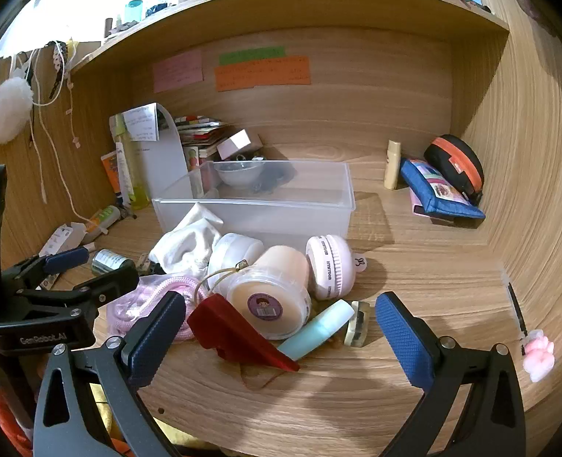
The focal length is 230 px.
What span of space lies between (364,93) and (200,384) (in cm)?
52.0

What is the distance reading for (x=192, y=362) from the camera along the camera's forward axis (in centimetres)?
16.2

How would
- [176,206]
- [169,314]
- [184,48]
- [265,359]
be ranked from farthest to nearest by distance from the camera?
[184,48], [176,206], [265,359], [169,314]

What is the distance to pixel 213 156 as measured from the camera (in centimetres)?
42.8

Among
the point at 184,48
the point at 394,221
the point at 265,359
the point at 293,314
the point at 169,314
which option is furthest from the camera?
the point at 184,48

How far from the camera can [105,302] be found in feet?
0.34

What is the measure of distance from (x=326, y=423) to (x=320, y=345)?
0.234 ft

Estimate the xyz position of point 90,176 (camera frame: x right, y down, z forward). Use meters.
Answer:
(-0.428, -0.118, 0.367)

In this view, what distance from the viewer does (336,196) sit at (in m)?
0.38

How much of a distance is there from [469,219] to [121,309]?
54.0cm

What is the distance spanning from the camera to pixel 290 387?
0.14m

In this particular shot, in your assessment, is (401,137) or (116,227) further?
(401,137)

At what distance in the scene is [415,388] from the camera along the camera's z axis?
123 millimetres

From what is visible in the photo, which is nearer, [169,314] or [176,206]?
[169,314]

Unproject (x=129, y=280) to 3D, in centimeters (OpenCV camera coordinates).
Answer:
(-10.5, 3.6, 12.9)

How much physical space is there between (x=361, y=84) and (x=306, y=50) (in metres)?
0.13

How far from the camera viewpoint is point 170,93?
0.44 meters

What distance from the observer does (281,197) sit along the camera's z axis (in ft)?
1.36

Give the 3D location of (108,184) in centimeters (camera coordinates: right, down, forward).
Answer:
(-41.6, -10.7, 42.5)

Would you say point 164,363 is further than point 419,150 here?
No

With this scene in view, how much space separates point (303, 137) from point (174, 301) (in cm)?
44.3

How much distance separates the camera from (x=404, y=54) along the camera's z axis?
0.31m

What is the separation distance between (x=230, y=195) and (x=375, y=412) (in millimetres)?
411
